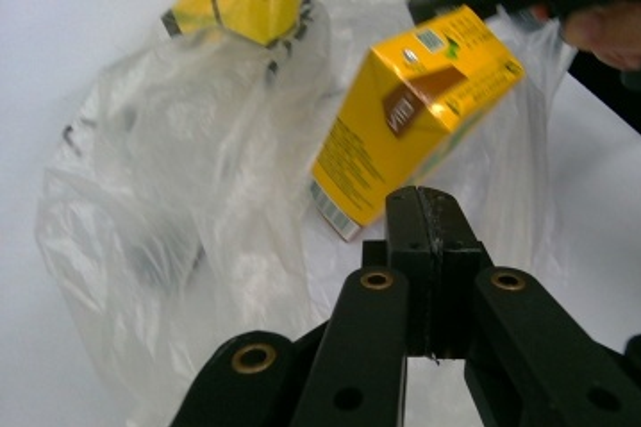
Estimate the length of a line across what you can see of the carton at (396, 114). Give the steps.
True size ~ 11.5 cm
Edges: (313, 198), (485, 26)
Apparent size = sqrt((485 - 313)**2 + (198 - 26)**2) = 243 px
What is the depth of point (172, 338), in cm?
17.0
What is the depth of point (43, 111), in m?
0.190
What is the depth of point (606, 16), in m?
0.154
